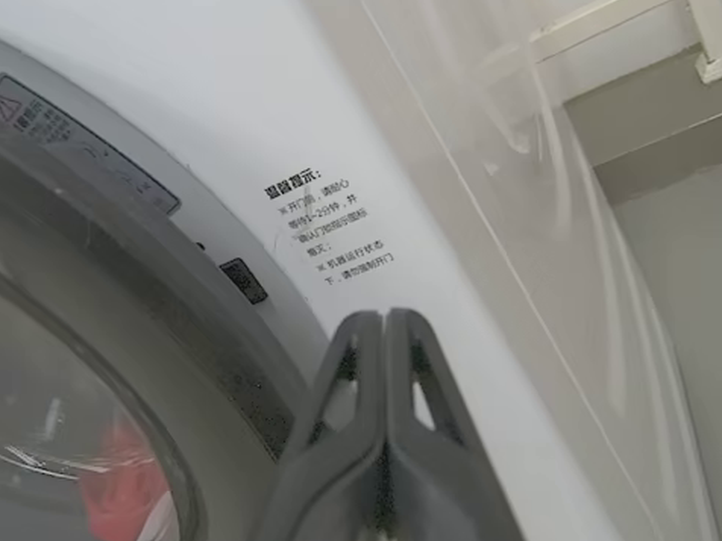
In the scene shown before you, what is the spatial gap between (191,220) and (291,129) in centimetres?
5.5

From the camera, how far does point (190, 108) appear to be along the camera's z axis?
26.0 cm

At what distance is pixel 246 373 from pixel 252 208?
6.9 cm

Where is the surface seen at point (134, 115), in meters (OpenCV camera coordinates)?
(-0.082, -0.056, 0.266)

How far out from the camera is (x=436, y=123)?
0.311m

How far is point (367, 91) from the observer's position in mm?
253

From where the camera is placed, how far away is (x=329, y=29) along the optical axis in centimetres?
24.2

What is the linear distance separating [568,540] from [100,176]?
247mm

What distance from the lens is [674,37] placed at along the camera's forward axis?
1.240 metres

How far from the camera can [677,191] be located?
1121 millimetres

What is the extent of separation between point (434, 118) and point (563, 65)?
1.085m

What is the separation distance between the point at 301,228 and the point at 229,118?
0.048 m

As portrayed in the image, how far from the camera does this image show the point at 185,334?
9.08 inches

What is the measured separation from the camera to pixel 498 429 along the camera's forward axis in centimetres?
29.6

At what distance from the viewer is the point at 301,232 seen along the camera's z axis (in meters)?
0.279

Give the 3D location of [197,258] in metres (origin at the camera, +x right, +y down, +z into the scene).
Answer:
(-0.052, -0.004, 0.233)

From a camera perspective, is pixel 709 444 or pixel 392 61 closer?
pixel 392 61

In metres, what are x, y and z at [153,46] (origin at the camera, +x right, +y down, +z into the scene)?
(-0.070, -0.076, 0.250)

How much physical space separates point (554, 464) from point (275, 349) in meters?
0.135
